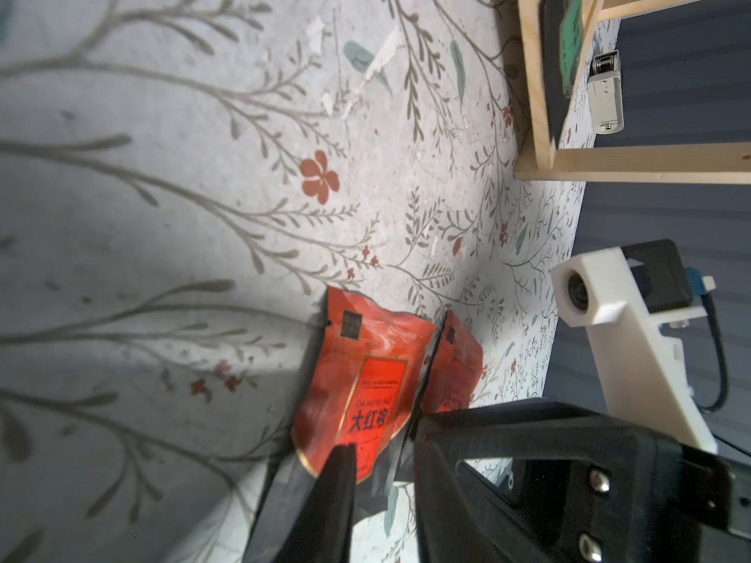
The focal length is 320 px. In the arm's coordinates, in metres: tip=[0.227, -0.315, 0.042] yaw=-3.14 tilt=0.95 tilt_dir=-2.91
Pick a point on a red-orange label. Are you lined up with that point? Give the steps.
Red-orange label: pixel (370, 407)
Spot straight below the gripper: (327, 426)
Error right in the image: about 0.022 m
Error up in the image: about -0.006 m (measured parallel to the ground, though from here the point appears above the landing spot)
Image right, in the arm's axes = (cos(yaw), sin(yaw)) = (cos(-3.14), sin(-3.14)) = (-1.000, -0.002)
Image up, in the arm's axes = (-sin(yaw), cos(yaw)) = (0.002, -1.000)
Move = error right * image right + error up * image up = 0.022 * (-1.000, -0.002) + (-0.006) * (0.002, -1.000) = (-0.022, 0.006) m
New position = tip + move = (0.227, -0.315) + (-0.022, 0.006) = (0.205, -0.309) m
Length of the move = sqrt((-0.022)^2 + 0.006^2) = 0.023 m
Lined up (within 0.02 m)? 0.023 >= 0.02, so no
